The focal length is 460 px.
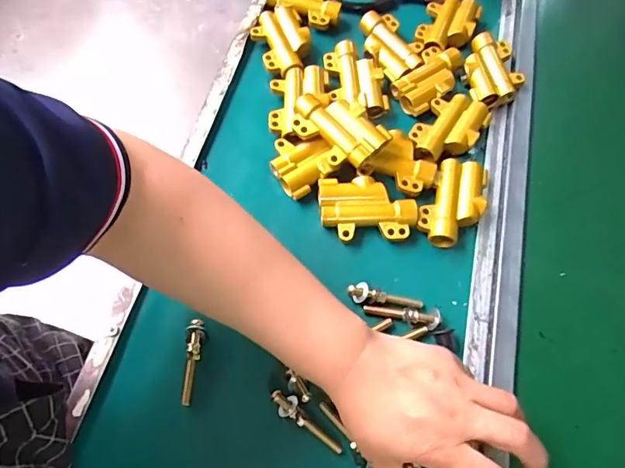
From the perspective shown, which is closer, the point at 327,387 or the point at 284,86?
the point at 327,387

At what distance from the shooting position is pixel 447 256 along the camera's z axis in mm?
413

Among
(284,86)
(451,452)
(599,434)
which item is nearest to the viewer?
(451,452)

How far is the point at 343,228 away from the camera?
15.88 inches

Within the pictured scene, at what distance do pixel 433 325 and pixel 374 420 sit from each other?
113 mm

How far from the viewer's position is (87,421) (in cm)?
33.1

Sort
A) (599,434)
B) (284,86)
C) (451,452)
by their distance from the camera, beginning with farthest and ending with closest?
(284,86), (599,434), (451,452)

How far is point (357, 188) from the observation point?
0.414 meters

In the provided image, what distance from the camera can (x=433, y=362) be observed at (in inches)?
12.25

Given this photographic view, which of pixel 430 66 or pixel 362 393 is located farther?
pixel 430 66

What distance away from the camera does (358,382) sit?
0.293m

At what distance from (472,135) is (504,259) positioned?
123 mm

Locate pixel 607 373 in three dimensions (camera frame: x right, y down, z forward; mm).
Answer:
(242, 115, 379)

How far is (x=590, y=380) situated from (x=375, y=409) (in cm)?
20.5

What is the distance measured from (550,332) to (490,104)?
9.19 inches

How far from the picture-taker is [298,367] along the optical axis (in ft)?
0.945

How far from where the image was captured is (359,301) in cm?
38.3

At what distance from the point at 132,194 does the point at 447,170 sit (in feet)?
0.940

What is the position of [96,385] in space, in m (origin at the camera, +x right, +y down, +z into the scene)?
(-0.161, 0.113, 0.344)

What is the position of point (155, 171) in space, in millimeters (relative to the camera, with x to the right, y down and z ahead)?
(-89, -36, 263)

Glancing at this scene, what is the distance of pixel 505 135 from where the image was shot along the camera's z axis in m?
0.474

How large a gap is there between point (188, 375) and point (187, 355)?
0.58 inches

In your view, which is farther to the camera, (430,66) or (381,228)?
(430,66)
